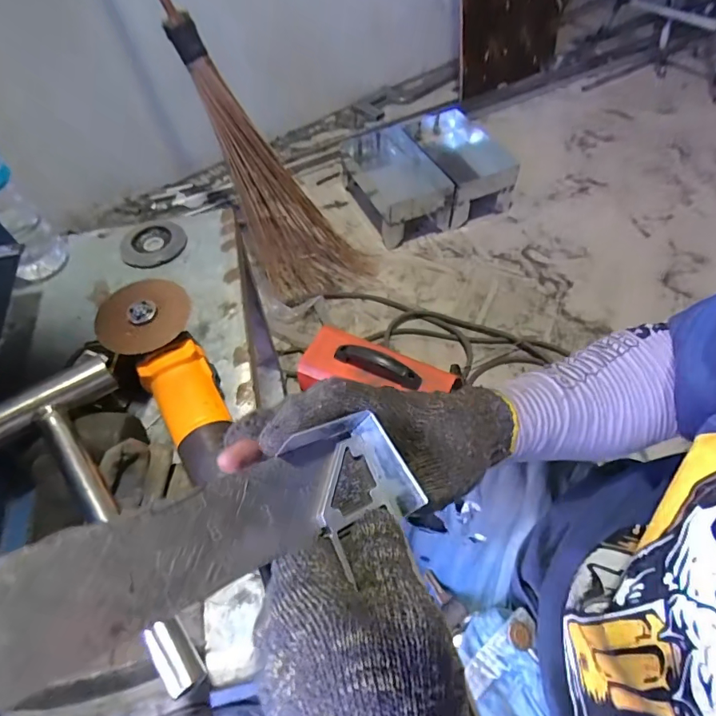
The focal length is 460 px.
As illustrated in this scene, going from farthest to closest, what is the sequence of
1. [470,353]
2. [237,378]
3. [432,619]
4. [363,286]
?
[363,286] > [470,353] > [237,378] > [432,619]

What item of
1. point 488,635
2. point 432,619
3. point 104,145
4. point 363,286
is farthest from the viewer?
point 104,145

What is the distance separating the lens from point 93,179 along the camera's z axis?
5.380 feet

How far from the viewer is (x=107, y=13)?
47.98 inches

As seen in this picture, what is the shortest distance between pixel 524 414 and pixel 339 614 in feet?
0.631

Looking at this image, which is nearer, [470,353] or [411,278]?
[470,353]

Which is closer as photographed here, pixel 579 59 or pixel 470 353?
pixel 470 353

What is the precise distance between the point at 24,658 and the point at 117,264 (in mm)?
605

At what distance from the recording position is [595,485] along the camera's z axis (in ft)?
1.382

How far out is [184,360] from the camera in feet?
1.557

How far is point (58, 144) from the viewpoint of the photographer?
152.2cm

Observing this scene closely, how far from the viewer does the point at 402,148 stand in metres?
1.510

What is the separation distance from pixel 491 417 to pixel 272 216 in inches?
45.12

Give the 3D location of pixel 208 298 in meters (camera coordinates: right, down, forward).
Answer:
(-0.195, -0.078, 0.605)

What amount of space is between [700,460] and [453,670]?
0.200 m

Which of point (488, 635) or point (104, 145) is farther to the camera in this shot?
point (104, 145)

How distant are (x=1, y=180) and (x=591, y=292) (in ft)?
4.269

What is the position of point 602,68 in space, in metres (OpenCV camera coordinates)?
(1.139, -1.351, 2.156)

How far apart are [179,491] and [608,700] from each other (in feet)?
1.233

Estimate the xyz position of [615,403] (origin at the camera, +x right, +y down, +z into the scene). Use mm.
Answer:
(195, 35, 349)

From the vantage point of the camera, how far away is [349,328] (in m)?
1.266

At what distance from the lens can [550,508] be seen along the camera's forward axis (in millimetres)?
418

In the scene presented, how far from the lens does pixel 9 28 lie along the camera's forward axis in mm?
1257
